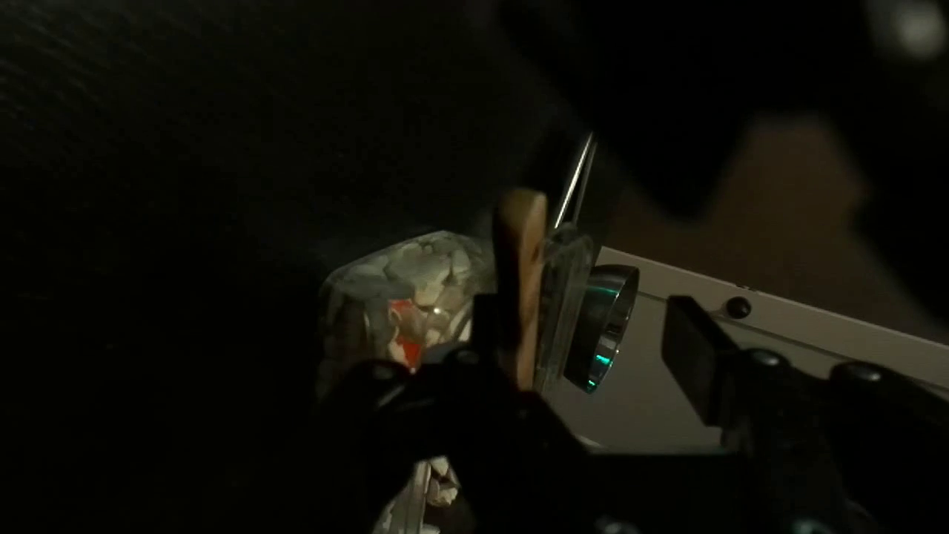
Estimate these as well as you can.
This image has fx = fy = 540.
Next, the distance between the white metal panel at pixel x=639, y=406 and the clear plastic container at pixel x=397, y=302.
~73.4 in
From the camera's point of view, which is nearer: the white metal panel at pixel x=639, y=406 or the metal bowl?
the metal bowl
